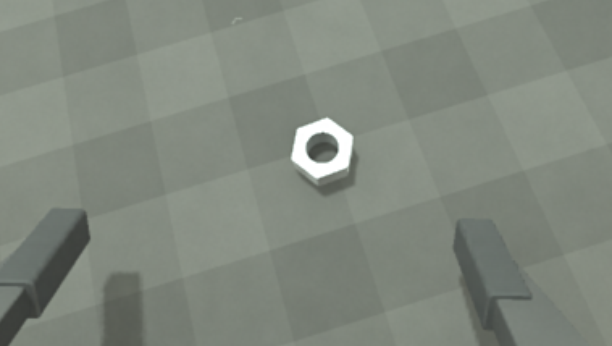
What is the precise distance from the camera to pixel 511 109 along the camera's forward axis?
173 millimetres

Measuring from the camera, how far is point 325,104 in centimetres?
17.9

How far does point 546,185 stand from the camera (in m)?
0.164

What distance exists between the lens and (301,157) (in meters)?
0.165

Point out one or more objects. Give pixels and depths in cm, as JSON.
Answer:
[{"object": "nut", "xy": [322, 136], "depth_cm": 17.0}]

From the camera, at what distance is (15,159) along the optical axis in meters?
0.182

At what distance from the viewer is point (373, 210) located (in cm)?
16.6

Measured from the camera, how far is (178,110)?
18.3cm
